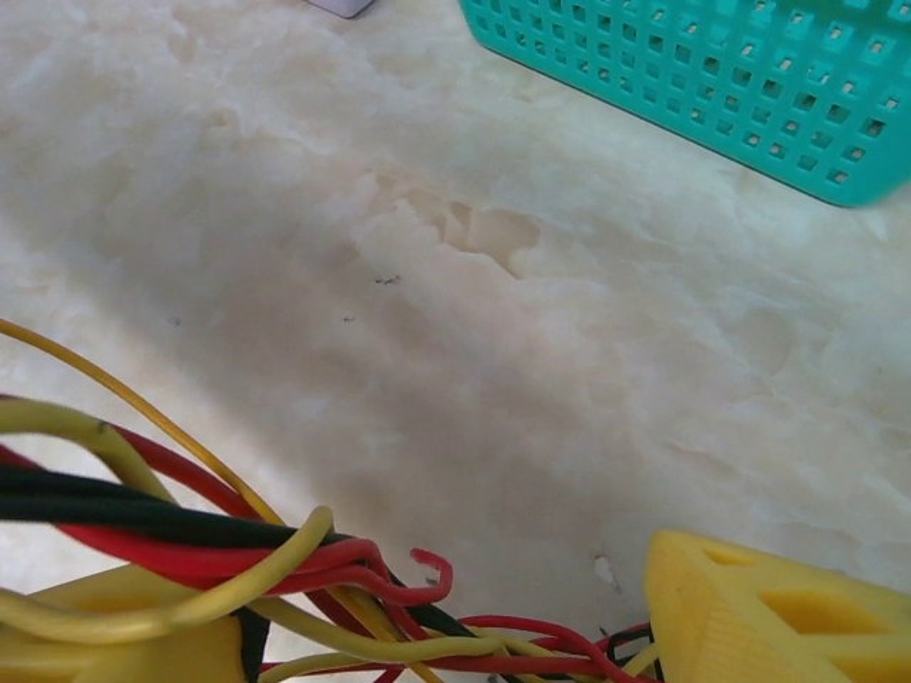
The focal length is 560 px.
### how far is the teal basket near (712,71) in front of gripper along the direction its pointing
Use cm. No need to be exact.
14

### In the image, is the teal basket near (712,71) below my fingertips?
no

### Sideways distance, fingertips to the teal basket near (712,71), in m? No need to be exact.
right by 0.09

